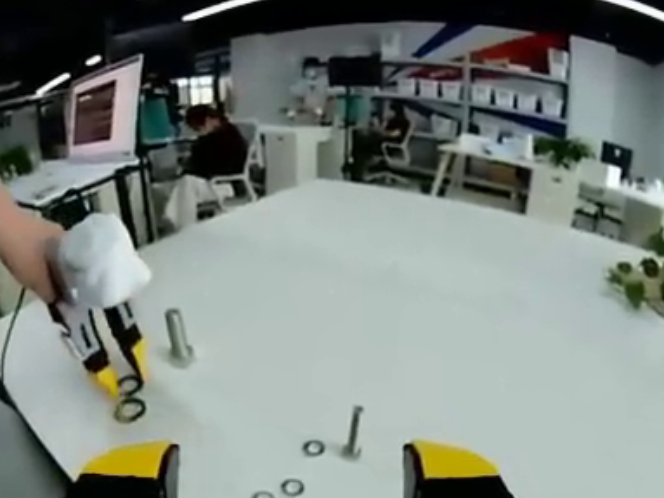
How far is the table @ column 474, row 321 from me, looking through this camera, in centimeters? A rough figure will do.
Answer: ~50cm.
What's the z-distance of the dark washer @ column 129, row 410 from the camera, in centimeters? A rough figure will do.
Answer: ~31cm.
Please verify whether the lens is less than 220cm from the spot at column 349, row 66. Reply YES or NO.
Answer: NO.
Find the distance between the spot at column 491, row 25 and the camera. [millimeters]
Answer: ~4433mm.
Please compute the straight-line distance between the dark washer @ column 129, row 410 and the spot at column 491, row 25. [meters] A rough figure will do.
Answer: ~6.10m.
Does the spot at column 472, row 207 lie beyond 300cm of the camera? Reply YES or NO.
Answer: NO.
